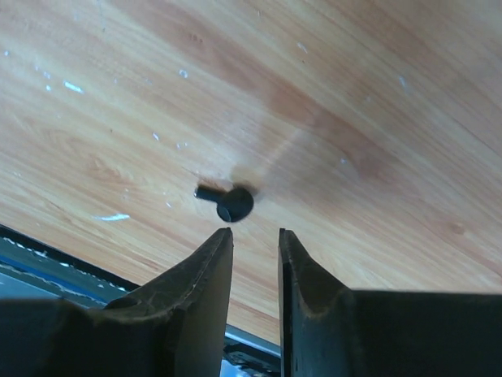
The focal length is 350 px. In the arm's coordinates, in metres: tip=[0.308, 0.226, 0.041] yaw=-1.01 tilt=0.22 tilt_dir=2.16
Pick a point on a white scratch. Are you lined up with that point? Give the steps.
White scratch: at (117, 217)
Going straight down, the gripper lands at: (265, 187)
Offset right in the image ≈ -0.102 m
Offset up in the image ≈ -0.059 m
Image right, in the arm's axes = (cos(yaw), sin(yaw)) = (cos(-1.01), sin(-1.01)) = (0.532, -0.847)
Image up, in the arm's axes = (-sin(yaw), cos(yaw)) = (0.847, 0.532)
Move = offset right · image right + offset up · image up = -0.102 · (0.532, -0.847) + (-0.059) · (0.847, 0.532) = (-0.104, 0.055) m
Goal = tip + move = (0.308, 0.226) + (-0.104, 0.055) = (0.204, 0.281) m
Distance to move = √((-0.104)² + 0.055²) = 0.118 m
Lined up (within 0.02 m)? 0.118 ≥ 0.02, so no
